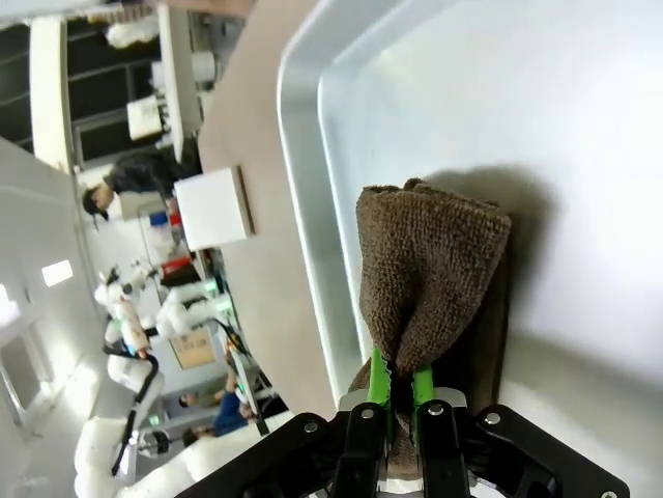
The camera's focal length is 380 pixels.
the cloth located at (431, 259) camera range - 4.5 in
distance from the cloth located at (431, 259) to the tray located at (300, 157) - 6.5 in
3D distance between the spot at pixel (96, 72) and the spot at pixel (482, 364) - 234.6 in
